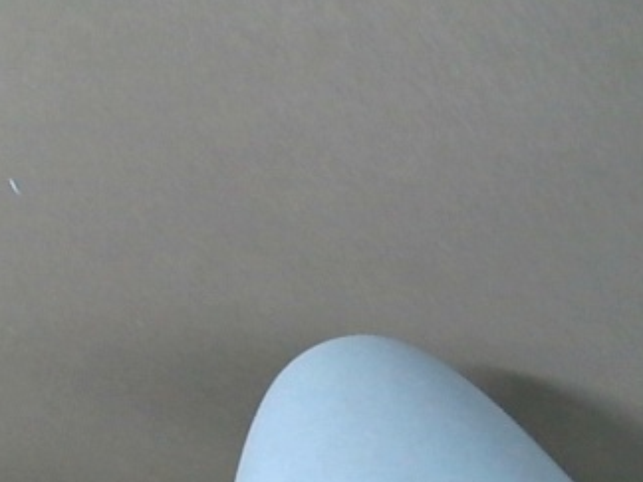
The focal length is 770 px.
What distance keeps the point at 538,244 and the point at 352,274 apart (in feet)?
0.20

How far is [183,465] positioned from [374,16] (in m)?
0.18

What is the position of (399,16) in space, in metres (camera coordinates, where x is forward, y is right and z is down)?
(0.245, 0.024, -0.068)

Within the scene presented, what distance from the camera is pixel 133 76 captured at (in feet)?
0.98

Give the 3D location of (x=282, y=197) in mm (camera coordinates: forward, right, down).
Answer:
(268, -14, -15)

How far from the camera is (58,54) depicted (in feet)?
1.05

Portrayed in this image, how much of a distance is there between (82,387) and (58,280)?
0.05m

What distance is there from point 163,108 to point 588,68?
152 millimetres

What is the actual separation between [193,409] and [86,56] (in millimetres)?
148

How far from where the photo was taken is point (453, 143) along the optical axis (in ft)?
0.78

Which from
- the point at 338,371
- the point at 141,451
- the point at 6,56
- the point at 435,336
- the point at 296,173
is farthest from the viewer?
the point at 6,56

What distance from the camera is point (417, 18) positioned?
24.2cm

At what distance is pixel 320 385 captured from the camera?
177 mm

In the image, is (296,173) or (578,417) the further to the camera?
(296,173)

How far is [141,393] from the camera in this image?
304mm

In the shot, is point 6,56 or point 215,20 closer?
point 215,20

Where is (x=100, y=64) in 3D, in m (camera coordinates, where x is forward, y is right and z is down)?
(0.309, -0.088, -0.070)

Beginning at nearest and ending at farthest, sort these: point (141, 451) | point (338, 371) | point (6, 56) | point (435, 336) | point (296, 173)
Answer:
point (338, 371), point (435, 336), point (296, 173), point (141, 451), point (6, 56)

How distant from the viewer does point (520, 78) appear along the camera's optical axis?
0.23m

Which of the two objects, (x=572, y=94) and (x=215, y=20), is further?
(x=215, y=20)

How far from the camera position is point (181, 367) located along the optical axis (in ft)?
0.96

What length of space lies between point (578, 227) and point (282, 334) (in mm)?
106

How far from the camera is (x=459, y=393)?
0.17m
